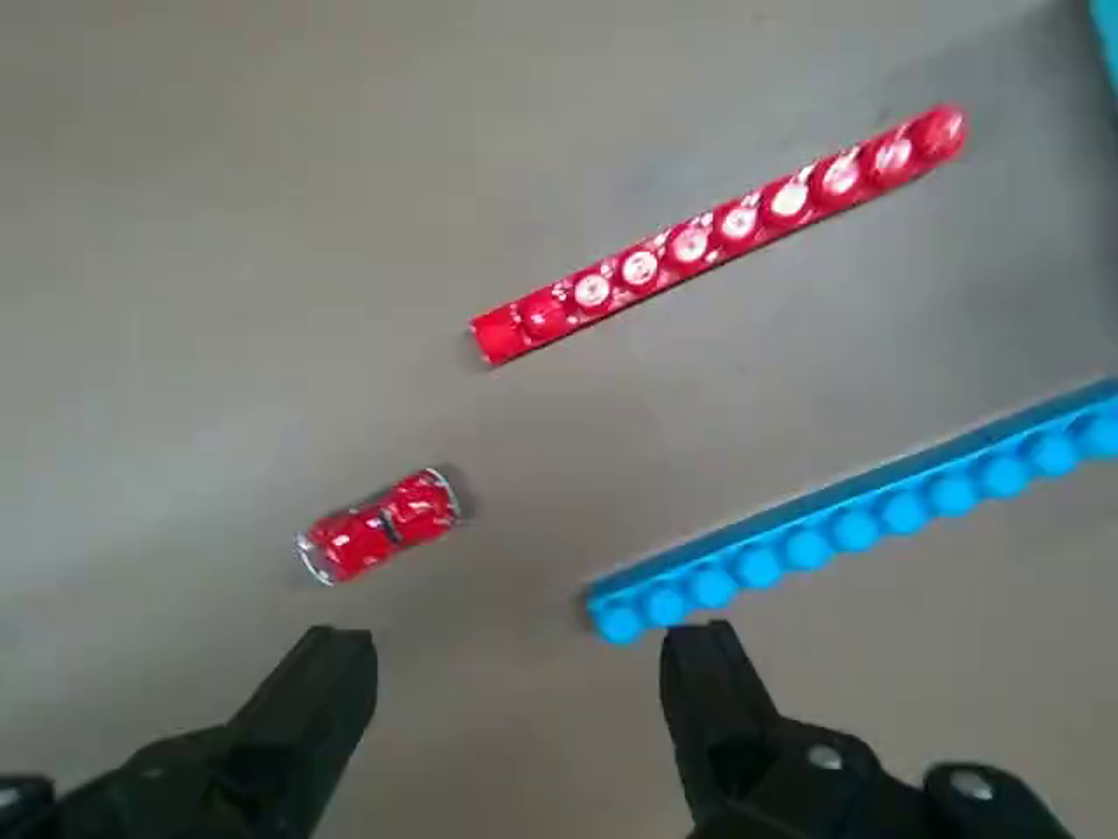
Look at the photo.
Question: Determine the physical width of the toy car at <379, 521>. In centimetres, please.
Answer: Measured across, the toy car at <379, 521> comes to 4.1 centimetres.

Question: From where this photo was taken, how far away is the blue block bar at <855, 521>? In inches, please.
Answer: The blue block bar at <855, 521> appears at a camera distance of 16.4 inches.

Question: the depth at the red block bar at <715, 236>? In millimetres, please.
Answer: Looking through the camera, the red block bar at <715, 236> is about 400 millimetres away.

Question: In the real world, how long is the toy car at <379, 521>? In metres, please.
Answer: Measured end to end, the toy car at <379, 521> is approximately 0.116 metres.

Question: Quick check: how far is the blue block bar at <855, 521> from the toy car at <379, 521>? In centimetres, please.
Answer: The toy car at <379, 521> lies at a distance from the blue block bar at <855, 521> of about 30.2 centimetres.

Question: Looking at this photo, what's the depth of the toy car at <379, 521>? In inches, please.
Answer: Seen from the camera, the toy car at <379, 521> lies at a depth of 17.5 inches.

